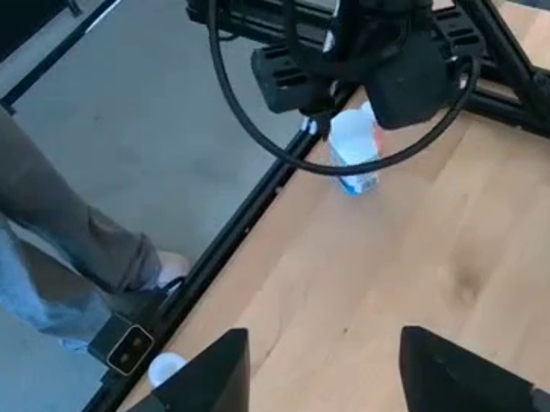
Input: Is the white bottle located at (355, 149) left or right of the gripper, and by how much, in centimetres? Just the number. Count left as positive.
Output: -5.5
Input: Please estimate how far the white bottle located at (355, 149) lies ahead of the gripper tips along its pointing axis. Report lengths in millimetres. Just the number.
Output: 389
